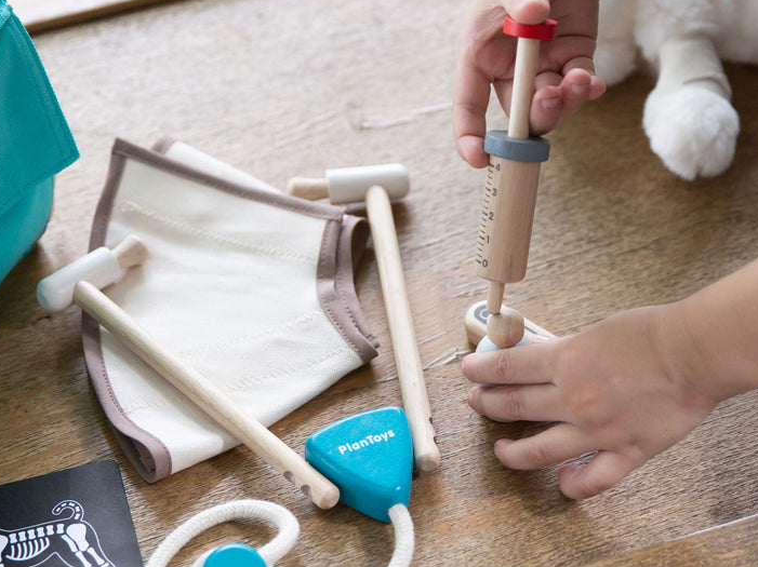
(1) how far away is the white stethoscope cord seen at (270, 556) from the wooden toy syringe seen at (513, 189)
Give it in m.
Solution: 0.176 m
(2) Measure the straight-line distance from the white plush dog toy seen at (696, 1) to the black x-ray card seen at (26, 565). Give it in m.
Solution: 0.422 m
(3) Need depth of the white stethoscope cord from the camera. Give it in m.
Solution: 0.672 m
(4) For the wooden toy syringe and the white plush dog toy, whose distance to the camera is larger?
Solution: the white plush dog toy
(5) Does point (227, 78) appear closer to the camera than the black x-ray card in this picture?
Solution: no
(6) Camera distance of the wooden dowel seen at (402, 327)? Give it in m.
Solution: 0.756 m
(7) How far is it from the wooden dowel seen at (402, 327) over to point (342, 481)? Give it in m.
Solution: 0.088 m
